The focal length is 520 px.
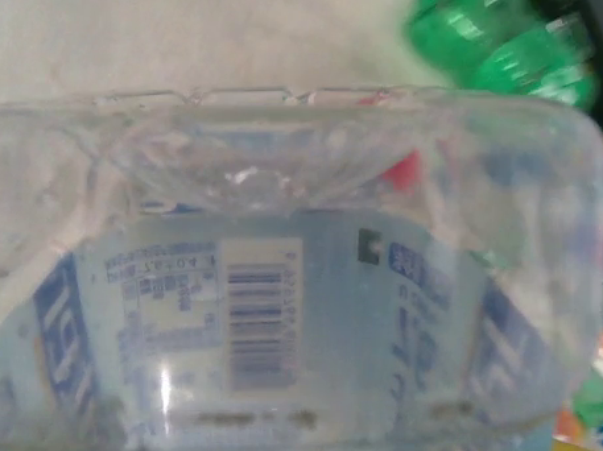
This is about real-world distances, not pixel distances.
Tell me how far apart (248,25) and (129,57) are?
0.066m

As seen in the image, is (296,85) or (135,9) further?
(296,85)

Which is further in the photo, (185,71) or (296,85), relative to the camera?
(296,85)

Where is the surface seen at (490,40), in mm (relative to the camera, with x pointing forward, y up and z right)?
(290, 101, 102)

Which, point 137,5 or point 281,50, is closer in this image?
point 137,5

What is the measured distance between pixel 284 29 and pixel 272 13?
1.0 cm

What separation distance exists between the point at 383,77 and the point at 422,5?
44 mm

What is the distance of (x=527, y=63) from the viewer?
29.6cm

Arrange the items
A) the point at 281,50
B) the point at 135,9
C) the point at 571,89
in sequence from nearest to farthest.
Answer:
the point at 135,9 < the point at 281,50 < the point at 571,89

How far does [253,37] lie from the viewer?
27.2 centimetres

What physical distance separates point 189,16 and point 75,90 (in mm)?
68

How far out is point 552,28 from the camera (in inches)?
13.24

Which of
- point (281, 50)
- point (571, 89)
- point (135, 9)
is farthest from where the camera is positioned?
point (571, 89)

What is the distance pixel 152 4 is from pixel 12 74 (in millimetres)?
74

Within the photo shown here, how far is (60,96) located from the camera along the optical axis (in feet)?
0.738

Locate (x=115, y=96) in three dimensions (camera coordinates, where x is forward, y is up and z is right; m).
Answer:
(0.237, 0.060, -0.087)

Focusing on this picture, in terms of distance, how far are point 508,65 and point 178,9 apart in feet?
0.593

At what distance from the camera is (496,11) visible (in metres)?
0.287

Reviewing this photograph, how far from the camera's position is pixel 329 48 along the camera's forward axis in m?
0.296

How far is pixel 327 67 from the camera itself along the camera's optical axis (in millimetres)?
295

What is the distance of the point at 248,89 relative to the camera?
270 millimetres

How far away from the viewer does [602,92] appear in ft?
1.139

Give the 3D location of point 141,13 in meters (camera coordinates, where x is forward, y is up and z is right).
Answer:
(0.243, 0.102, -0.076)
